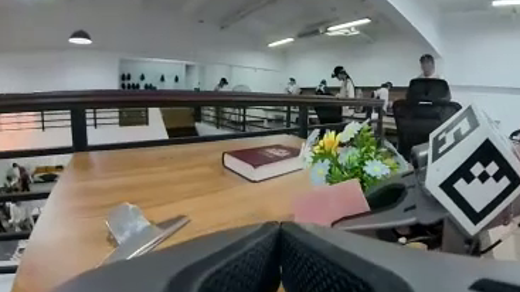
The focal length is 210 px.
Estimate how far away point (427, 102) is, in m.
1.343
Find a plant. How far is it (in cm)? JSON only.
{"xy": [347, 156], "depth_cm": 30.4}
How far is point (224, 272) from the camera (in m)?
0.065
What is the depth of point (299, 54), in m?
6.055
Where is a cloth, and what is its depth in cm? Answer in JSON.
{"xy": [326, 201], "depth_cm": 23.4}
